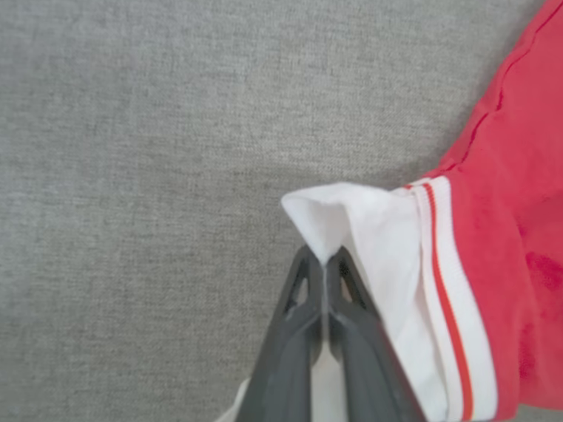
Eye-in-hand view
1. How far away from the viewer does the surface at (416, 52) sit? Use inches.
The surface at (416, 52) sits about 6.1 inches away.
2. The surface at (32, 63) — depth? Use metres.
I'd say 0.141 metres.
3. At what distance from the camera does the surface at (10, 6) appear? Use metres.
It's roughly 0.145 metres from the lens.
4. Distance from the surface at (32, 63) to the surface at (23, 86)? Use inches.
My estimate is 0.4 inches.
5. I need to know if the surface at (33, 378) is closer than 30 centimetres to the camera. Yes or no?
yes
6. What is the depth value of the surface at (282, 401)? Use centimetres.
6.1 centimetres from the camera.
